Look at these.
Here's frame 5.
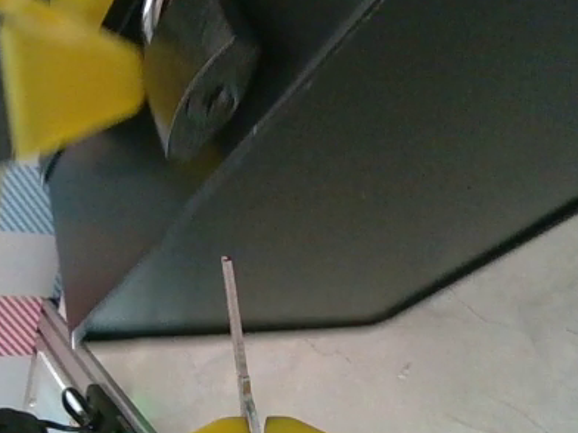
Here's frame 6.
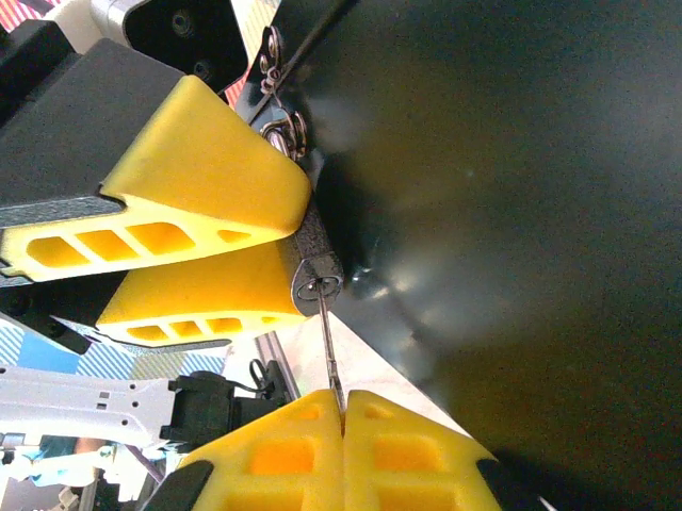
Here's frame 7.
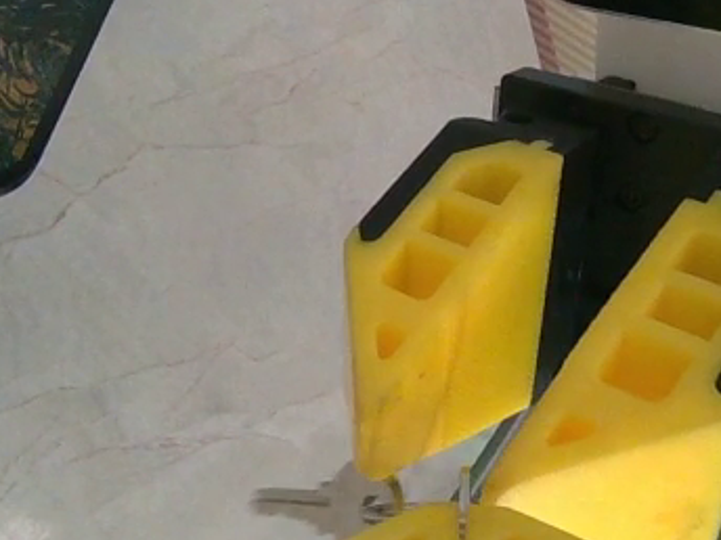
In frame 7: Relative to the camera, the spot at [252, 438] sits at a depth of 0.35 metres.
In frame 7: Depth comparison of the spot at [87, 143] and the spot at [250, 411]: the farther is the spot at [250, 411].
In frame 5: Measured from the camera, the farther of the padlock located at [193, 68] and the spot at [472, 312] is the spot at [472, 312].
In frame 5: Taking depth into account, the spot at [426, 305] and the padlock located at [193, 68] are 0.21 metres apart.
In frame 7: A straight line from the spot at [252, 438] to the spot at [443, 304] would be 0.24 metres long.
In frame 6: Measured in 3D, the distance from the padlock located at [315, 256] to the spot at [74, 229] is 0.05 metres.
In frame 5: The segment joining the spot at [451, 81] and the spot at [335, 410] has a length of 0.25 metres.
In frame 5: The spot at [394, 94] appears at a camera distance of 0.13 metres.
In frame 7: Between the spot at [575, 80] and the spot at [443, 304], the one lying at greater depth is the spot at [575, 80].
